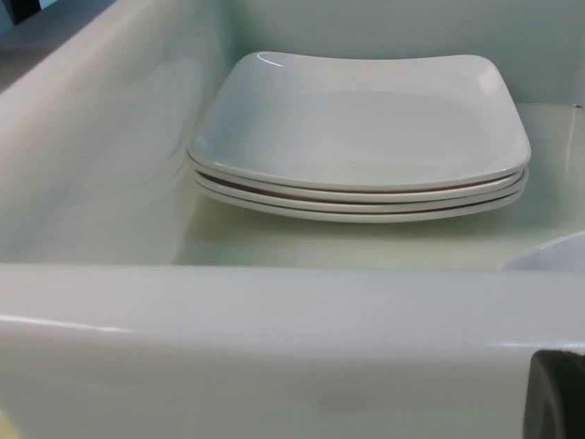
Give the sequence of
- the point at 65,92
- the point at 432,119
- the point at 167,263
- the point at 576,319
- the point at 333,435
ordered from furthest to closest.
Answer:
the point at 432,119
the point at 167,263
the point at 65,92
the point at 333,435
the point at 576,319

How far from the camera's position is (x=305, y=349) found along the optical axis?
0.14 m

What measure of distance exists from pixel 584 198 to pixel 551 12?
0.20 meters

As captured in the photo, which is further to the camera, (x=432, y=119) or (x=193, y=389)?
(x=432, y=119)

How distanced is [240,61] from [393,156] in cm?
19.0

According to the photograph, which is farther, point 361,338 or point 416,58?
point 416,58

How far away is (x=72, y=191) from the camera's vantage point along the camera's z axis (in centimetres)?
29.3

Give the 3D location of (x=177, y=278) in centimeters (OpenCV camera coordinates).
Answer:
(-2.9, 1.5, 16.2)

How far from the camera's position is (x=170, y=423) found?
0.622ft

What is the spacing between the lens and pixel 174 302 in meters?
0.15

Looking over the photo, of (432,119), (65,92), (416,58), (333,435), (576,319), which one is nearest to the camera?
(576,319)

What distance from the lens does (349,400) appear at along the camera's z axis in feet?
0.47

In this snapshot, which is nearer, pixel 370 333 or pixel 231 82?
pixel 370 333

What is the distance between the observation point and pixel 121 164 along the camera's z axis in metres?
0.35

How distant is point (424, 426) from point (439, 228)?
0.909ft

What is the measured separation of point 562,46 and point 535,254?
320 millimetres

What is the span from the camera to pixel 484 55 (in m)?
0.58

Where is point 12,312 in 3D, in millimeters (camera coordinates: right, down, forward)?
(-66, 22, 155)

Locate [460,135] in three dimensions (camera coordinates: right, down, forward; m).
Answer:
(0.133, -0.067, 0.495)

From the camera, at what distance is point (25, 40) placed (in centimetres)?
82.0

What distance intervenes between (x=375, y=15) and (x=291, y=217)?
24.0cm

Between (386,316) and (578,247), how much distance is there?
0.770 feet

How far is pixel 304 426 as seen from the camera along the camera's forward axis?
6.79 inches
